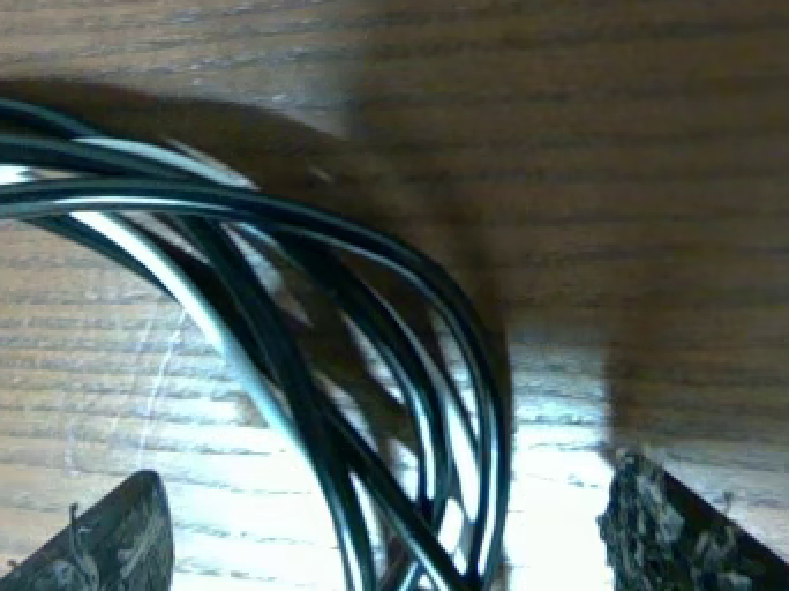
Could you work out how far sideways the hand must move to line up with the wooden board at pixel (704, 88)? right by 0.040m
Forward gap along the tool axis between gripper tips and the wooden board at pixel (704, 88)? approx. 0.019m
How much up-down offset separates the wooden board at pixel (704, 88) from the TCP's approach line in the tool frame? up by 0.054m
